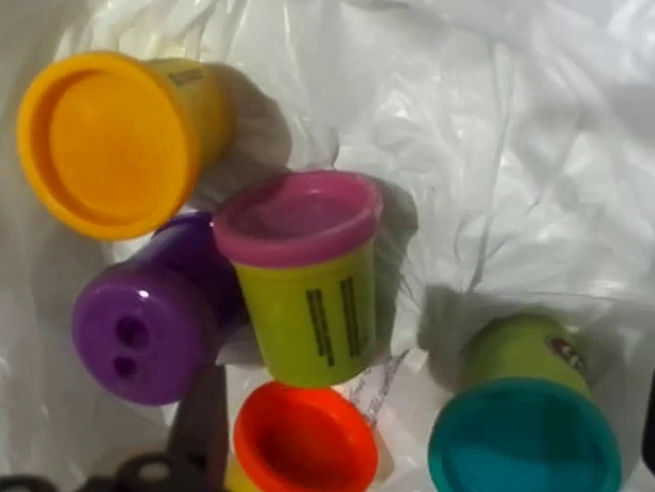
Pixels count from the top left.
Question: Please determine how far apart the point at (456,437) and the teal-lidded green tub @ (523,441) are.
Answer: 1.8 cm.

Question: Roughly how far is the purple tub @ (151,323) from the point at (156,253) in the actual scene?
Answer: 2.6 cm.

Question: Compared with the teal-lidded green tub @ (523,441), is the red-lidded yellow tub @ (304,446) farther from the camera? (yes/no)
Answer: Yes.

Question: Give me the range from the camera to the point at (156,253).
Answer: 24.2 cm.

Question: Please tell me the depth of the point at (472,182) as seen from the camera.
Answer: 23.8 cm.

Question: Can you tell me which is farther away, the purple tub @ (151,323) or the point at (239,402)?
Answer: The point at (239,402).

Question: distance from the red-lidded yellow tub @ (304,446) to the orange tub @ (117,145)?
Answer: 12.1 cm.

